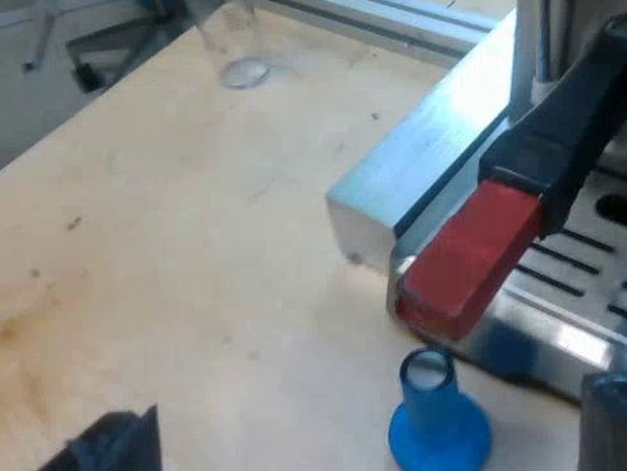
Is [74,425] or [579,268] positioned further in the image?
[74,425]

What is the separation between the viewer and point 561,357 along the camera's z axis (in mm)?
350

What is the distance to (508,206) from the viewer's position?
8.63 inches

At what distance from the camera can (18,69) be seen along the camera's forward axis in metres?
2.050

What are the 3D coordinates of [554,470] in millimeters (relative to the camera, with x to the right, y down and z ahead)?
(113, 110, 359)

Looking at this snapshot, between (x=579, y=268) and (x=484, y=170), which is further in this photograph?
(x=579, y=268)

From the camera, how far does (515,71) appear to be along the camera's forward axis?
0.432 metres

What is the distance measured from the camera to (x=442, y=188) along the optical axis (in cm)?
43.8

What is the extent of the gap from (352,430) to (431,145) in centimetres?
17.0

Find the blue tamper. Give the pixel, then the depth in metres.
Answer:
(439, 431), 0.348 metres

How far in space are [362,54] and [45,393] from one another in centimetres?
33.7

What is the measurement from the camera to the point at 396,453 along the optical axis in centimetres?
37.1

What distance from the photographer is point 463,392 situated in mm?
387

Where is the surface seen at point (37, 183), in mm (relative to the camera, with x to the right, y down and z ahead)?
(-202, -38, 592)

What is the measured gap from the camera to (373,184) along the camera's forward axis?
44.2 centimetres

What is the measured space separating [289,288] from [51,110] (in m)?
1.580

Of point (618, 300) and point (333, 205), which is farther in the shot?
point (333, 205)

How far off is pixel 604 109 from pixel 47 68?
6.494ft

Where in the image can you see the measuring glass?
[234, 28]
